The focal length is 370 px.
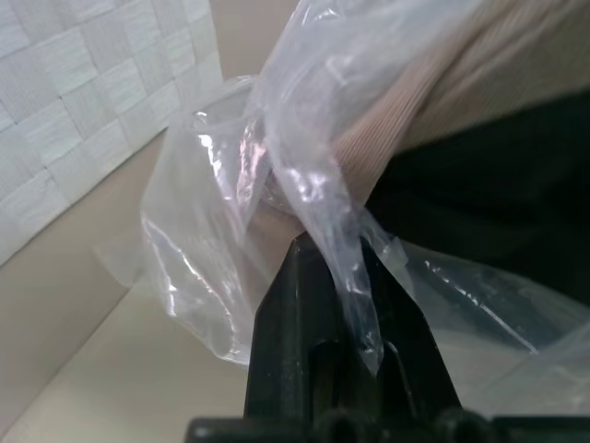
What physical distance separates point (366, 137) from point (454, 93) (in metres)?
0.020

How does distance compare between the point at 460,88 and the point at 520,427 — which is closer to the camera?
the point at 520,427

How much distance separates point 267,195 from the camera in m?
0.101

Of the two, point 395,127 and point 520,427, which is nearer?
point 520,427

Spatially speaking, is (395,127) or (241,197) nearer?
(395,127)

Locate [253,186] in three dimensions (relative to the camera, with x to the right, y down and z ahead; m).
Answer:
(-0.012, -0.011, 0.104)

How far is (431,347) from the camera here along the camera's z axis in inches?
2.53

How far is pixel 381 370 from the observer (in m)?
0.063

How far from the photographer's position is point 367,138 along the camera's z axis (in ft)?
0.261

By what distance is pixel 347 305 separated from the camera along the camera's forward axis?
0.067 m

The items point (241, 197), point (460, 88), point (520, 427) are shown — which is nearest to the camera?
point (520, 427)

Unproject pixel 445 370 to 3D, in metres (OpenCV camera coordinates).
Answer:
(0.026, 0.025, 0.061)

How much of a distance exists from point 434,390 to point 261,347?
29 mm

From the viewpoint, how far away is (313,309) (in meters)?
0.063

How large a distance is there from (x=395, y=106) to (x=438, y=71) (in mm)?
11

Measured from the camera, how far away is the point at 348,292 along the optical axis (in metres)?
0.068

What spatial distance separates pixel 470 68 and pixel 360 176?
3.1 centimetres

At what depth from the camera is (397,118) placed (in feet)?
0.250

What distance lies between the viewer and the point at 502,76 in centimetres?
7.1

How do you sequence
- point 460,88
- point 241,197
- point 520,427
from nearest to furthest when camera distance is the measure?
point 520,427, point 460,88, point 241,197

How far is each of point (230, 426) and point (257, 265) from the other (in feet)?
0.212

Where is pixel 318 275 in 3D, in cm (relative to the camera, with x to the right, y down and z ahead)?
(0.4, 1.0, 6.8)
